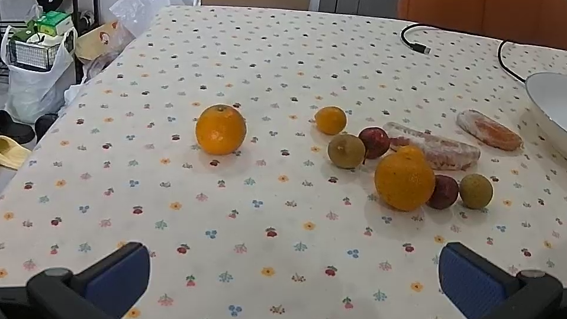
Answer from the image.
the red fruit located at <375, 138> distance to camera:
34.5cm
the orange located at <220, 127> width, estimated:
3.8cm
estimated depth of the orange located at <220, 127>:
32.3cm
